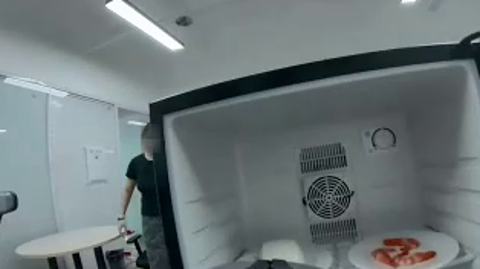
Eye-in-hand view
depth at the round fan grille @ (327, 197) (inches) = 17.4
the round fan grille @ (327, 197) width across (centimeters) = 8.4
